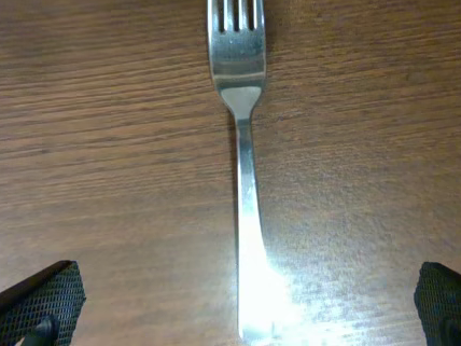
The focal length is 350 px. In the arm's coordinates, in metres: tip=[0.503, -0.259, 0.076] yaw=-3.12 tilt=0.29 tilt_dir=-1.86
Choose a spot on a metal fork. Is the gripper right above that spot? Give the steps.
Metal fork: pixel (235, 42)
Where the gripper would land: (231, 195)
Error right in the picture ~ 0.002 m
Error up in the picture ~ 0.072 m
Picture right, in the arm's axes = (cos(yaw), sin(yaw)) = (cos(-3.12), sin(-3.12)) = (-1.000, -0.022)
Picture up, in the arm's axes = (-sin(yaw), cos(yaw)) = (0.022, -1.000)
Move = error right * picture right + error up * picture up = 0.002 * (-1.000, -0.022) + 0.072 * (0.022, -1.000) = (0.000, -0.072) m
Goal = tip + move = (0.503, -0.259) + (0.000, -0.072) = (0.503, -0.331) m
Length of the move = sqrt(0.000**2 + (-0.072)**2) = 0.072 m
Lined up (within 0.02 m)? 0.072 >= 0.02, so no
